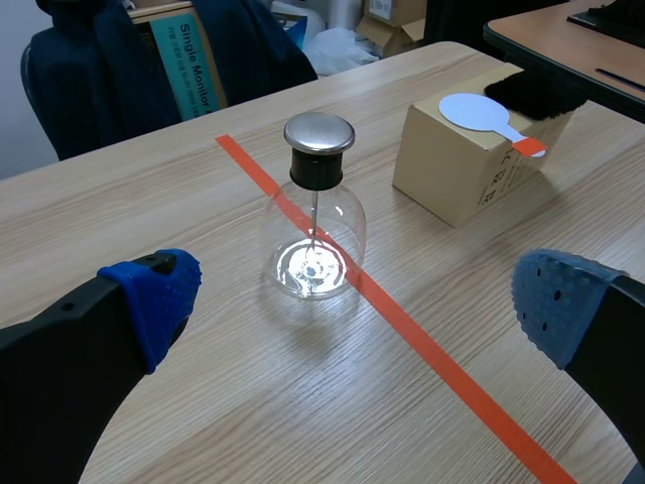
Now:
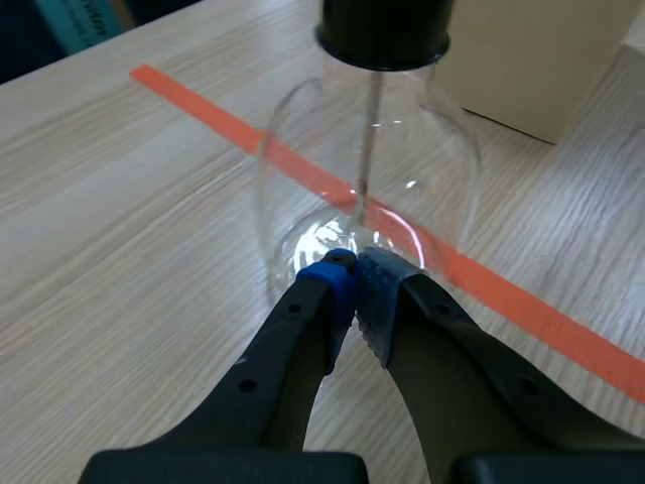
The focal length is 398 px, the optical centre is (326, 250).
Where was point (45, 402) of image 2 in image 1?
hidden
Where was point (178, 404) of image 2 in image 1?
[205, 317]
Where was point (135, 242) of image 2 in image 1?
[200, 238]
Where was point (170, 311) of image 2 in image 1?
[211, 275]
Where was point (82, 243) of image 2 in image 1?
[173, 234]
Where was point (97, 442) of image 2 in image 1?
hidden
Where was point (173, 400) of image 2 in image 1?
[203, 315]
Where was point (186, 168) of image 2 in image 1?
[236, 204]
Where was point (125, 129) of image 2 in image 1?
[207, 174]
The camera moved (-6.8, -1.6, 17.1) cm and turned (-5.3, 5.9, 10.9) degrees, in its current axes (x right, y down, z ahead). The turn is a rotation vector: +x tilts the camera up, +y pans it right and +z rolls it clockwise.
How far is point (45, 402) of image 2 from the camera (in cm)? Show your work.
Match in image 1: hidden, so can't triangulate
Depth by eye: about 16.7 cm
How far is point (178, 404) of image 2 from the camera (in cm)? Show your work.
Match in image 1: (205, 317)
Lens distortion: small
Corrected for the turn = (205, 317) rotated by (5.3, -5.9, -10.9) degrees = (173, 307)
Shift in y = 307 - 404 = -97 px
Pixels from centre = 307 - 250 = 57 px
Depth = (focal length * move down - pixels from centre * move ahead) / shift = (398 * (-1.6) - 57 * 17.1) / (-97) = (-636.8 - 974.7) / (-97) = -1611.5 / (-97) = 16.6 cm
